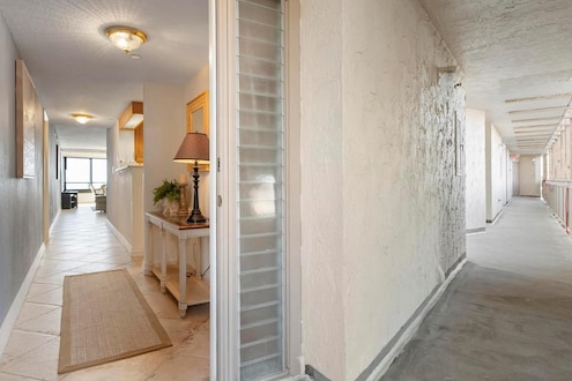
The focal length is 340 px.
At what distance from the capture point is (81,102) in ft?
15.9

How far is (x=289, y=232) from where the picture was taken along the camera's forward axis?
179cm

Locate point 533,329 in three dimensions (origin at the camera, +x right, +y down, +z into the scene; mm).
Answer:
(1704, 960, 2525)

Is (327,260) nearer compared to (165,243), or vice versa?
(327,260)

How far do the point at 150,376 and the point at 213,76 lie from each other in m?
1.68

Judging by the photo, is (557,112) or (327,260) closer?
(327,260)

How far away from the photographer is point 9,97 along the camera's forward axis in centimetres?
251

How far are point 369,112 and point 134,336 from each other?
2.18m

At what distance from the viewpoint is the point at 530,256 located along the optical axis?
4.81m

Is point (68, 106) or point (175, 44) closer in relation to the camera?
point (175, 44)

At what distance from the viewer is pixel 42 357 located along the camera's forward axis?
2097mm

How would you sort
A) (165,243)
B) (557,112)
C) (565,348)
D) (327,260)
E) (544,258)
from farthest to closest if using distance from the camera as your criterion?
(557,112) > (544,258) > (165,243) > (565,348) > (327,260)

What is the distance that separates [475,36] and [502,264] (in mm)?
2703

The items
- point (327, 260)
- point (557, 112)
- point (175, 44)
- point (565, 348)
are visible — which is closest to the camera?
point (327, 260)

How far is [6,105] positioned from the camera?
237 cm

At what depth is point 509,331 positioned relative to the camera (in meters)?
2.47

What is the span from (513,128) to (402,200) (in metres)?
8.49

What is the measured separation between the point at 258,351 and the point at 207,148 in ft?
6.19

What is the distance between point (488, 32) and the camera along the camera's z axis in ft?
10.4

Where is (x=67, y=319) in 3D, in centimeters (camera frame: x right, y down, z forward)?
(-177, 104, 267)

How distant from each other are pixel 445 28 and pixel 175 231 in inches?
118

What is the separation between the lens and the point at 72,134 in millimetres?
8485

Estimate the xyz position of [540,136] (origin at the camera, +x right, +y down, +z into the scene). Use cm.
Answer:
(740, -160, 1044)
